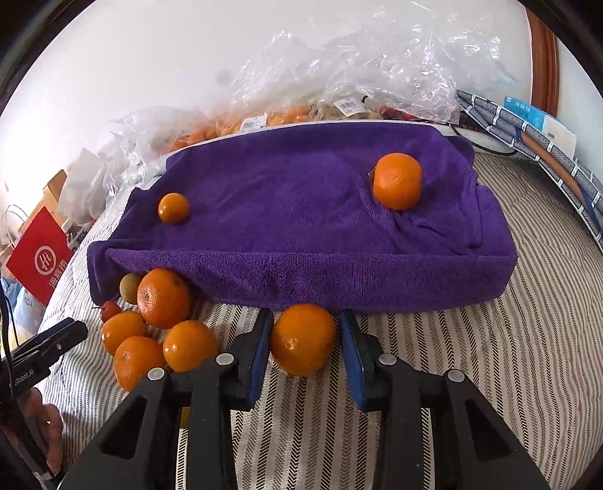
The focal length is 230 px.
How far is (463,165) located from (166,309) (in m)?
0.248

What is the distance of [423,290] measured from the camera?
0.347ft

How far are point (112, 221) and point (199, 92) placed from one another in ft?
0.998

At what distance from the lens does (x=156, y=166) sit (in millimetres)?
301

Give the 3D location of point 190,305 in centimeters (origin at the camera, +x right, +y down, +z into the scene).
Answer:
(-7.7, 3.3, 14.0)

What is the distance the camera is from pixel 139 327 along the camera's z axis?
125 millimetres

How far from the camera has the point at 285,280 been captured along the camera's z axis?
0.120 meters

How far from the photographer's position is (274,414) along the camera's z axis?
9.8 cm

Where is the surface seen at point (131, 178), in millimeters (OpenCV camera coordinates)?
(-274, -123, 273)

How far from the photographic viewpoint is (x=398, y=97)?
9.42 inches

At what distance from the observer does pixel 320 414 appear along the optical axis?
0.311ft

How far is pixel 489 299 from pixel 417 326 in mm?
49

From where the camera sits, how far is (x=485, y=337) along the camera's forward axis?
99 millimetres

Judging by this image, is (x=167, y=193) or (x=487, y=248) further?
(x=167, y=193)

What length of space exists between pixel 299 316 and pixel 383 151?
207 millimetres

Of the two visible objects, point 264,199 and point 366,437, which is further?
point 264,199

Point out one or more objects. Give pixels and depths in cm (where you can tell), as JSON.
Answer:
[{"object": "purple towel", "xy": [302, 211], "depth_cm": 18.6}, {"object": "blue box", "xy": [543, 128]}, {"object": "loose orange", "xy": [303, 339], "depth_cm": 9.7}]

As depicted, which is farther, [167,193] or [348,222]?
[167,193]
